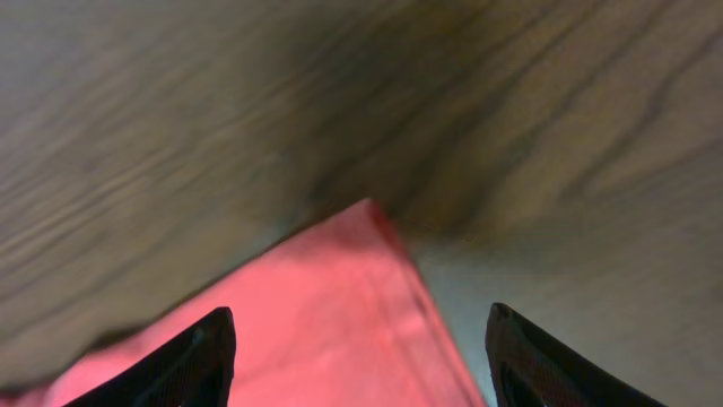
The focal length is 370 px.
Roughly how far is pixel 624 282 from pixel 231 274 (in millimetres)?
152

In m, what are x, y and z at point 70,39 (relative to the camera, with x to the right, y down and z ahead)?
(-0.130, -0.073, 0.164)

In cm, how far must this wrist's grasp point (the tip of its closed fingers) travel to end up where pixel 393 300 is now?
5.1

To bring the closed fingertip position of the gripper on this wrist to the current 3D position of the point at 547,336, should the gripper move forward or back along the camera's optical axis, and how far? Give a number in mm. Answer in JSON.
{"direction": "back", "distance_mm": 17}

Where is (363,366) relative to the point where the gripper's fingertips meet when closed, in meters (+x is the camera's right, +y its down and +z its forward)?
(0.002, 0.031, 0.052)

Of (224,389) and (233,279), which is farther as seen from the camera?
(233,279)

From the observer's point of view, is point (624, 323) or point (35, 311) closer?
point (624, 323)

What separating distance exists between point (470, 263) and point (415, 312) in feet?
0.094

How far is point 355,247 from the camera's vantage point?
0.146m

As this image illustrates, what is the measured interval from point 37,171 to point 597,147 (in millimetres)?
237

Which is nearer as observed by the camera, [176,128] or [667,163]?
[667,163]

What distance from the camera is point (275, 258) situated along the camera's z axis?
15.1cm

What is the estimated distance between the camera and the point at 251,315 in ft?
0.504

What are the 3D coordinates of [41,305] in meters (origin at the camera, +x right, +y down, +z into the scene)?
(-0.148, 0.048, 0.169)

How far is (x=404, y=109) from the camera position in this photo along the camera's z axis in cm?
14.2

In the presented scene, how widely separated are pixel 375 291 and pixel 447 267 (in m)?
0.030

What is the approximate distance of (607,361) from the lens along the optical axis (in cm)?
13.2

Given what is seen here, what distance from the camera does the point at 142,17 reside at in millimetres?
158

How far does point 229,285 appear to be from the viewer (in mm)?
155

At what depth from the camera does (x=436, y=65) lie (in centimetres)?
14.0

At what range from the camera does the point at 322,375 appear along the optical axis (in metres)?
0.149

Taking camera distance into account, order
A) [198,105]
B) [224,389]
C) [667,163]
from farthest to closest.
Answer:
[198,105] → [667,163] → [224,389]

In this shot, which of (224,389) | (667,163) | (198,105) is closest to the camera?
(224,389)

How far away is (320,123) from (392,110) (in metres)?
0.029

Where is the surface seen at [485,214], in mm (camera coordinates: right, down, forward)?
(48, 5, 138)

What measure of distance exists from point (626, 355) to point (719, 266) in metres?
0.044

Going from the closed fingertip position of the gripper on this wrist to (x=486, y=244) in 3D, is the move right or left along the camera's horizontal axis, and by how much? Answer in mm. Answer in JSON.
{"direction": "right", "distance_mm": 49}
